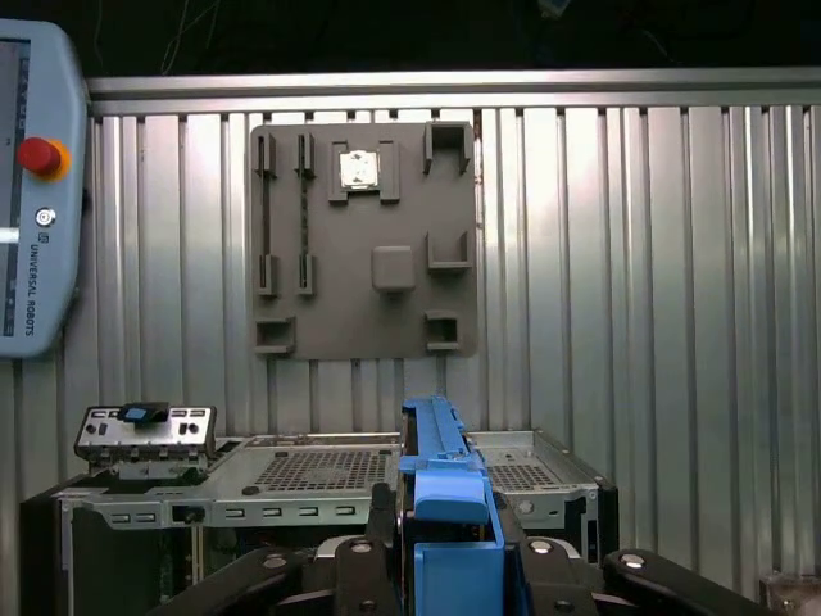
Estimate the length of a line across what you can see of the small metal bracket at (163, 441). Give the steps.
Physical size ≈ 9.2 cm
Opposite edges: (76, 441), (214, 441)
Size in pixels = 214 - 76 = 138 px
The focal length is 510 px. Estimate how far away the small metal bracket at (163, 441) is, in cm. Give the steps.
Depth = focal length * physical size / size in pixels = 510 * 9.2 / 138 = 34.0 cm
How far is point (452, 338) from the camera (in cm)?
44.2
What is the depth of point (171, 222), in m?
0.48
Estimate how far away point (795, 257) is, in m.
0.48
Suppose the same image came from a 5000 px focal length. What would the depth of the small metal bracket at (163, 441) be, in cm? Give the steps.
Depth = focal length * physical size / size in pixels = 5000 * 9.2 / 138 = 333.3 cm
